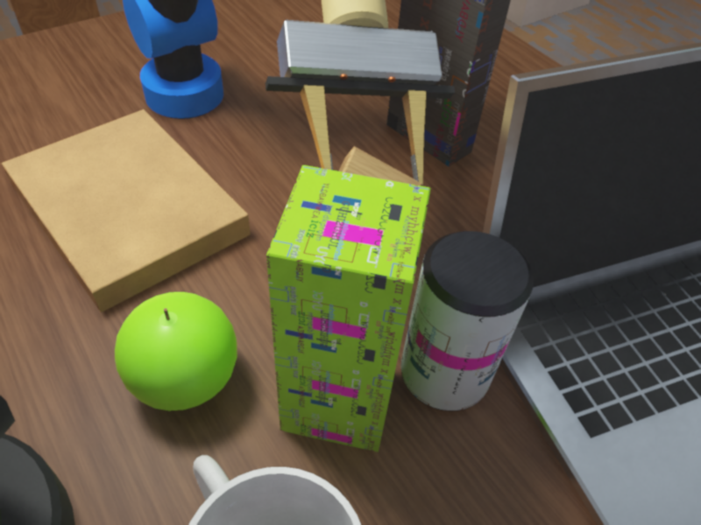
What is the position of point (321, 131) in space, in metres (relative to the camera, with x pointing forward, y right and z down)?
(0.393, -0.019, -0.084)

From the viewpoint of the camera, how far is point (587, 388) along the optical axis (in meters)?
0.436

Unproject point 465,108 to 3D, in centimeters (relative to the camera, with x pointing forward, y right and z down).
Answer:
(55.9, 10.6, -14.2)

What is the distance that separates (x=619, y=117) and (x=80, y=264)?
15.80 inches

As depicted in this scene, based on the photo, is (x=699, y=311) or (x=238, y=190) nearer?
(x=699, y=311)

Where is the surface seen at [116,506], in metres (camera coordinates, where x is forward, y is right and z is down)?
(0.378, -0.145, 0.151)

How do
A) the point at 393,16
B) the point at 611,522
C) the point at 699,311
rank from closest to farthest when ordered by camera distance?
1. the point at 611,522
2. the point at 699,311
3. the point at 393,16

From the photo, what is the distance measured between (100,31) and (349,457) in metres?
0.610

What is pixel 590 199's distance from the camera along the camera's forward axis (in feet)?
1.448

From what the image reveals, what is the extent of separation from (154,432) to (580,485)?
0.924 feet

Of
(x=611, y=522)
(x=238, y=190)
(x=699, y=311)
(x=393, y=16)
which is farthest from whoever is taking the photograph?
(x=393, y=16)

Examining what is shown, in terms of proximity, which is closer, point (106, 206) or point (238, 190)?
point (106, 206)

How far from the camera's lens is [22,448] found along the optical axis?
0.363m

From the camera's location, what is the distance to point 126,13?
0.589 m

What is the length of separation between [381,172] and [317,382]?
0.138m

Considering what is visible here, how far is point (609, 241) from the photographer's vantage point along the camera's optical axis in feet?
1.581

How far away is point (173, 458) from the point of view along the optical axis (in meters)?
0.400

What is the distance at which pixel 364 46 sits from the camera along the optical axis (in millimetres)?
406

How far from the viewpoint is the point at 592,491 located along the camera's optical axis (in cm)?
38.8

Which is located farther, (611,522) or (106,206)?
(106,206)

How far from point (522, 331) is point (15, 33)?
2.446 m

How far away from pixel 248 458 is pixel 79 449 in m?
0.111

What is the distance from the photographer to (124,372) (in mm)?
382
